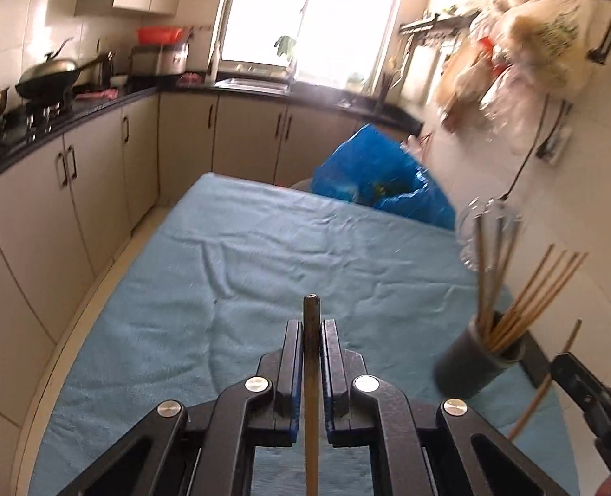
What's the camera's distance to the point at (78, 192) (centimetres)?
Estimated at 82.7 centimetres.

At which pixel can you see a chopstick, and how far away, in centimetres? If it isn't there, say "n/a".
(312, 430), 11.9 centimetres

